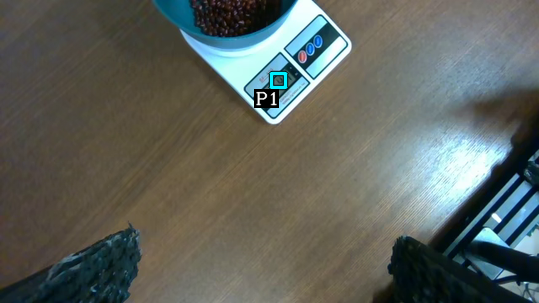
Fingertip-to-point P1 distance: 28.3 centimetres.
